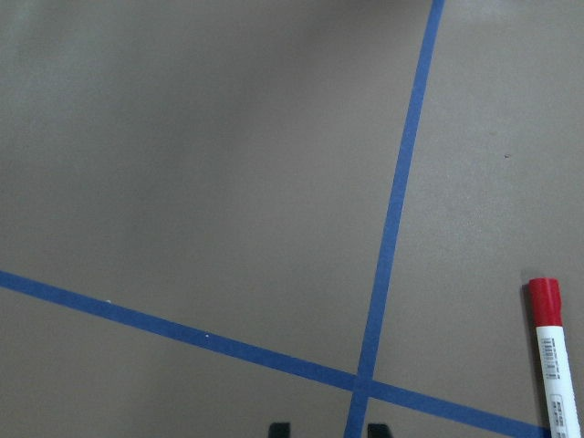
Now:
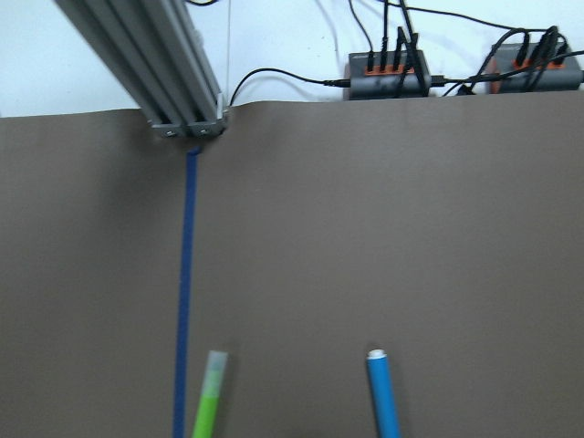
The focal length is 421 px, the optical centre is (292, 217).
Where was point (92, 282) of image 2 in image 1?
[312, 62]
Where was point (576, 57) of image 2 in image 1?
out of view
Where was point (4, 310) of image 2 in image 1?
[206, 63]
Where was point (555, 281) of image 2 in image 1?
out of view
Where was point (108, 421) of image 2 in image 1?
[300, 199]
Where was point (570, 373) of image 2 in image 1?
out of view
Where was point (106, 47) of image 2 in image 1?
out of view
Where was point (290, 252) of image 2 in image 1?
[541, 92]
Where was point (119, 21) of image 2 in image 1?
out of view
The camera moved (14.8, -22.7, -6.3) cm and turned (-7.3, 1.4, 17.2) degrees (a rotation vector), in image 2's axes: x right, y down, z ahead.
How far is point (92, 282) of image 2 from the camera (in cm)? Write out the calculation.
Match in image 1: (312, 62)
Lens distortion: small
Corrected for the turn = (312, 62) rotated by (7.3, -1.4, -17.2) degrees = (245, 1)
Shift in y = 1 - 282 = -281 px
Pixels from centre = 1 - 217 = -216 px
Depth = (focal length × move down - pixels from centre × move ahead) / shift = (421 × (-22.7) - (-216) × (-6.3)) / (-281) = (-9556.7 - 1360.8) / (-281) = -10917.5 / (-281) = 38.9 cm
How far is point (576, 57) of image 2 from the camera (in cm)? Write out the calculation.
Match in image 1: out of view, so can't triangulate
Depth ≈ 50.2 cm
